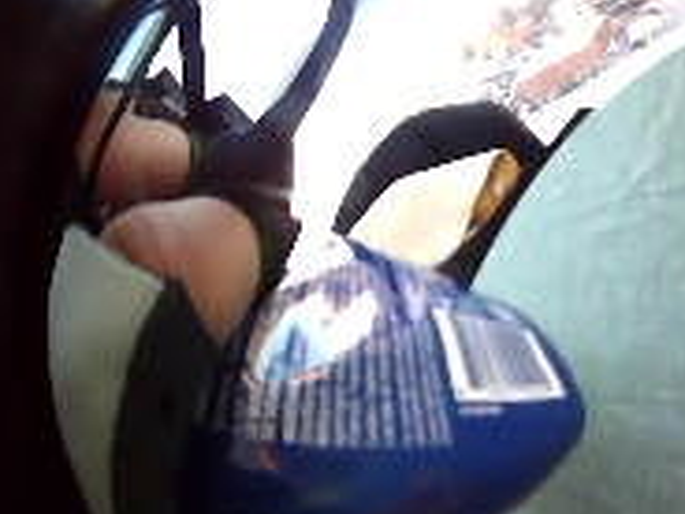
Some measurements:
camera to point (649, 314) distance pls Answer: The camera is 3.5 inches from point (649, 314).
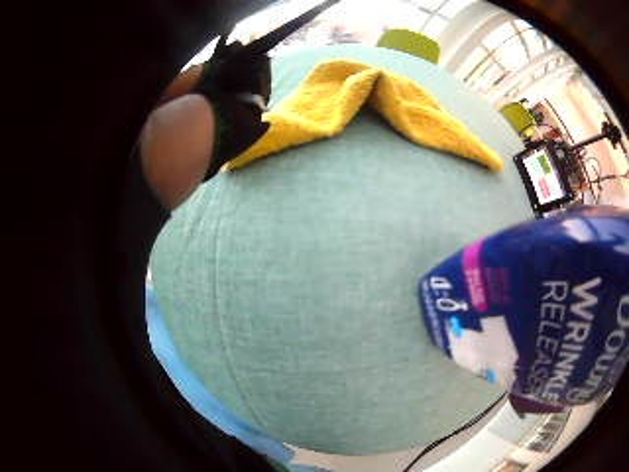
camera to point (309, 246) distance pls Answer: The camera is 4.3 inches from point (309, 246).
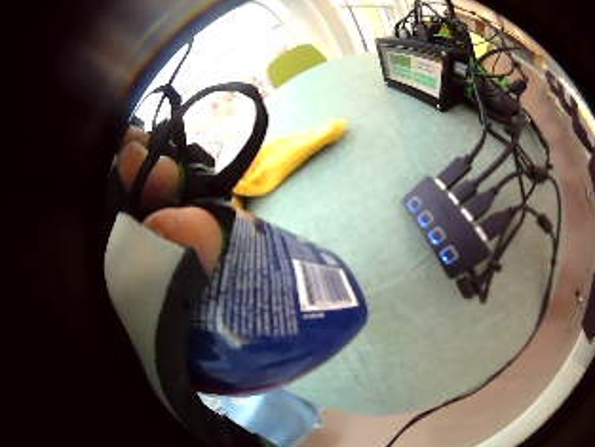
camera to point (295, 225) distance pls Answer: The camera is 8.2 inches from point (295, 225).
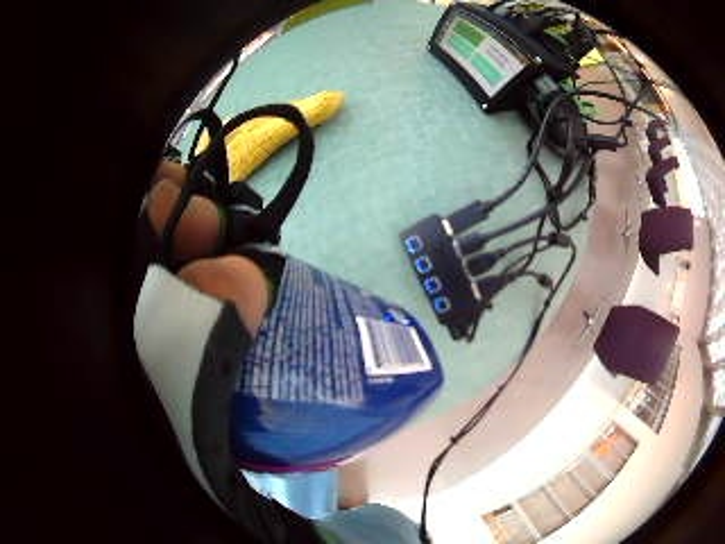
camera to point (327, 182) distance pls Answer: The camera is 5.3 inches from point (327, 182).
